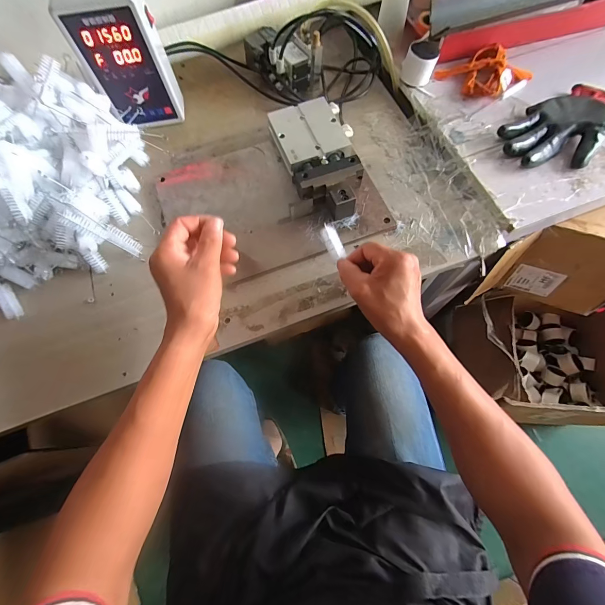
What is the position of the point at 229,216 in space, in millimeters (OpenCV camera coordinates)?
(-109, -128, 471)

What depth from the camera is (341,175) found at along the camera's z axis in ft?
1.45

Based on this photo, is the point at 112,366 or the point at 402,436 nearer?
the point at 112,366

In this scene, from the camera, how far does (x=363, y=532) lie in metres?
0.43

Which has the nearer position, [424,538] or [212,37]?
[424,538]

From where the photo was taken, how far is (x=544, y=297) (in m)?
0.73

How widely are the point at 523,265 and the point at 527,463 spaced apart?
1.713ft

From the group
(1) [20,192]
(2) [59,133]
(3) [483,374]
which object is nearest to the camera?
(1) [20,192]

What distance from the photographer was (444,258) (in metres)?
0.45

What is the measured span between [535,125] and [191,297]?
0.56m

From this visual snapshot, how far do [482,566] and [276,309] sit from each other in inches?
17.61

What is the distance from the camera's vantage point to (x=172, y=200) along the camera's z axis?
0.49 meters

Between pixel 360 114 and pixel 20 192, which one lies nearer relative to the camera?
pixel 20 192

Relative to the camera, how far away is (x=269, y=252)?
0.45 meters

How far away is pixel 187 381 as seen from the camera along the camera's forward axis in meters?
0.33

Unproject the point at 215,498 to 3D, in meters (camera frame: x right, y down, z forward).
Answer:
(-0.121, 0.271, 0.439)

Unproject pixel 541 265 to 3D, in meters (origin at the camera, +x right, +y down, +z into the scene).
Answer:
(0.501, -0.077, 0.663)

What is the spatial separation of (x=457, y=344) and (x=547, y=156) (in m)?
0.54

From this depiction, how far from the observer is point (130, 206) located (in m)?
0.48

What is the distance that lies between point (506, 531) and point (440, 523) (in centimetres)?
14.1

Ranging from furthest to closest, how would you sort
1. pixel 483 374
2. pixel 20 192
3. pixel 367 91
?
1. pixel 483 374
2. pixel 367 91
3. pixel 20 192

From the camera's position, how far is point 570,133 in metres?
0.47

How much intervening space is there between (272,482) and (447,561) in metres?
0.25
